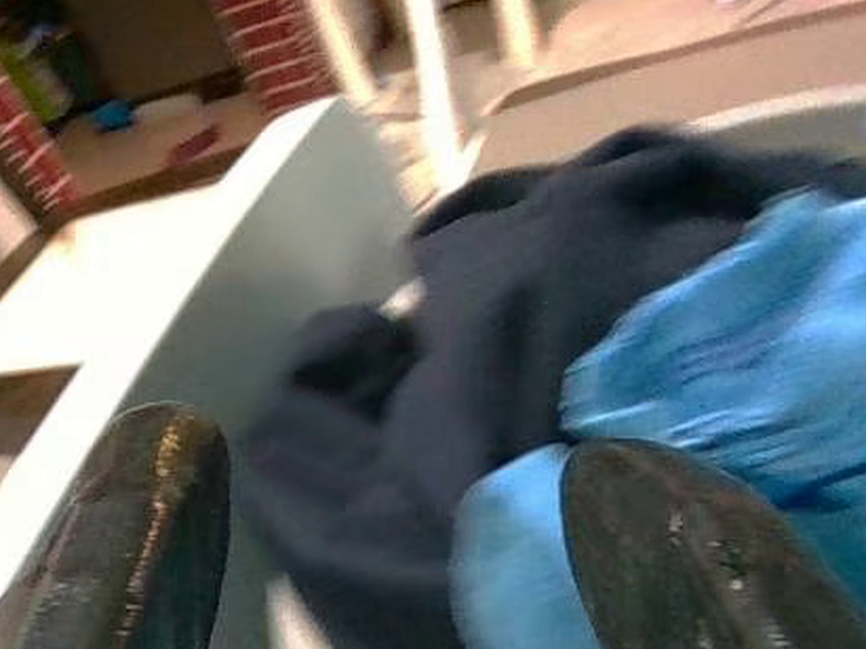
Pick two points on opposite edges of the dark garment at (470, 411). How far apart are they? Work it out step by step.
Real size ≈ 14.2 cm
Endpoints: (310, 611), (693, 137)
Apparent size = √((693 − 310)² + (611 − 137)²) = 609 px
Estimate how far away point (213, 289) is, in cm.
30.3
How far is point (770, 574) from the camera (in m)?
0.07
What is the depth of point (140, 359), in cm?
27.3
